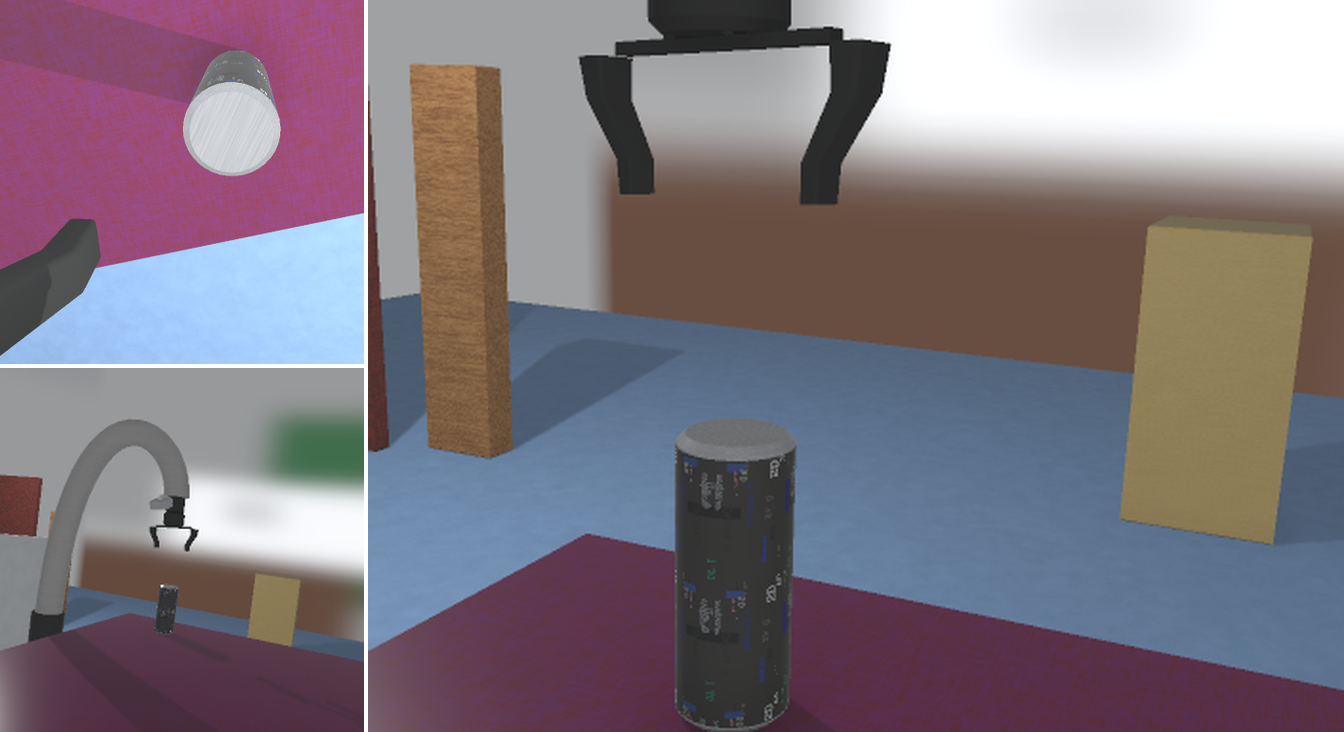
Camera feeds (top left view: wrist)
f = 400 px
Q1. Please determine whether the can at (233, 116) is closer to the camera than the surface at (267, 189). Reply YES or NO.
A1. YES

Q2. What's the distance to the surface at (228, 358) from the camera position in feet?
A2. 5.0 feet

Q3. Depth comparison between the surface at (239, 196) and the surface at (254, 308): which is farther?
A3. The surface at (254, 308)

Q4. camera distance: the surface at (253, 245) less than the surface at (172, 330)? Reply YES or NO.
A4. YES

